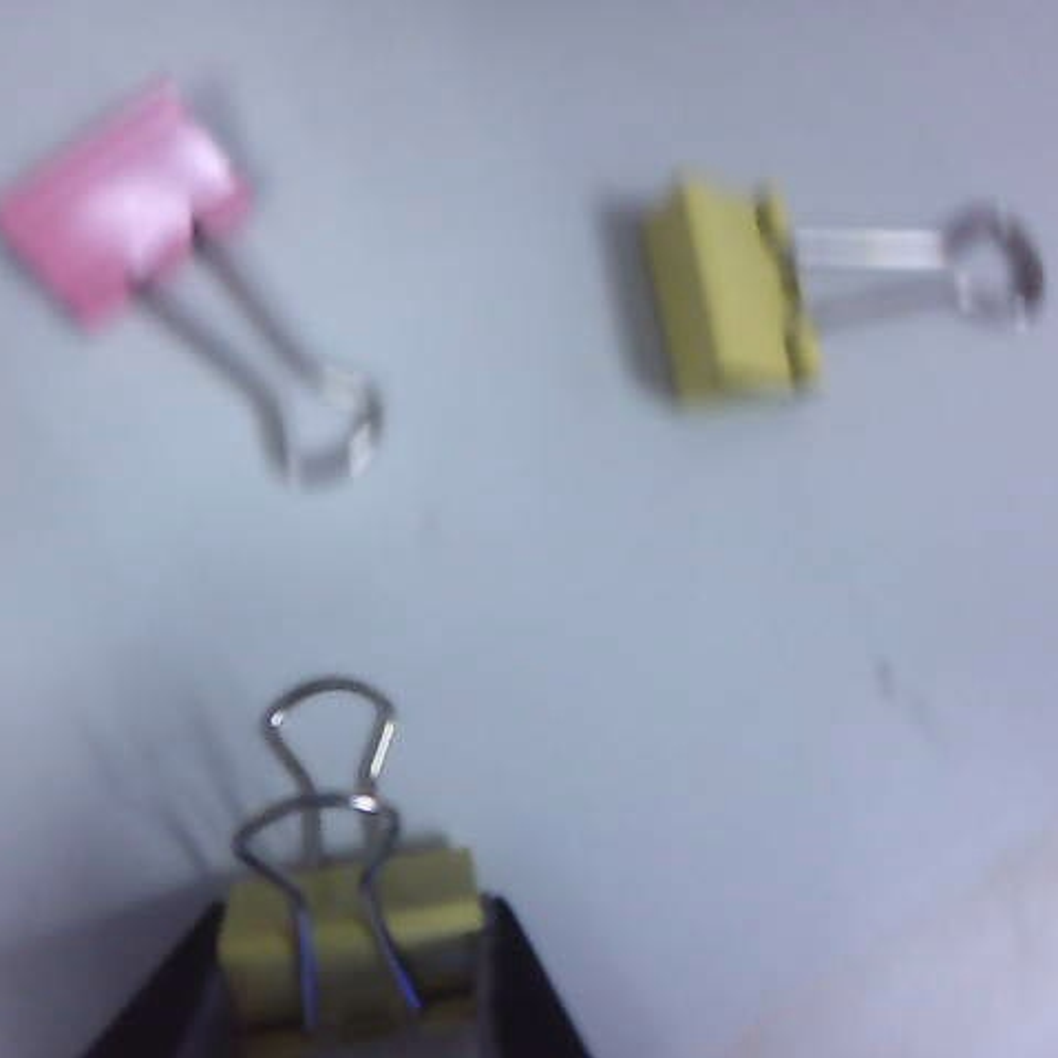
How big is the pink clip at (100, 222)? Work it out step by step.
True size: about 2.5 cm
Edges: (33, 272), (213, 140)
Size in the image = sqrt((213 - 33)^2 + (272 - 140)^2) = 223 px
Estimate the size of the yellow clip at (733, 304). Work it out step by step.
True size: about 2.5 cm
Edges: (707, 185), (752, 390)
Size in the image = sqrt((752 - 707)^2 + (390 - 185)^2) = 210 px
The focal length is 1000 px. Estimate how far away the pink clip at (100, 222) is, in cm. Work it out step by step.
Distance = focal length * true size / size in the image = 1000 * 2.5 / 223 = 11.2 cm
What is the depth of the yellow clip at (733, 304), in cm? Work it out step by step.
Distance = focal length * true size / size in the image = 1000 * 2.5 / 210 = 11.9 cm
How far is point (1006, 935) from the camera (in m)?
0.108
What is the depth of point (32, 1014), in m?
0.100
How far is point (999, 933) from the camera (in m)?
0.108
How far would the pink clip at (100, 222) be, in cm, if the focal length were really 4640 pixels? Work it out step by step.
Distance = focal length * true size / size in the image = 4640 * 2.5 / 223 = 52.0 cm
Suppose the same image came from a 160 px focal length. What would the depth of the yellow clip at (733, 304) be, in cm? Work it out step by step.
Distance = focal length * true size / size in the image = 160 * 2.5 / 210 = 1.9 cm
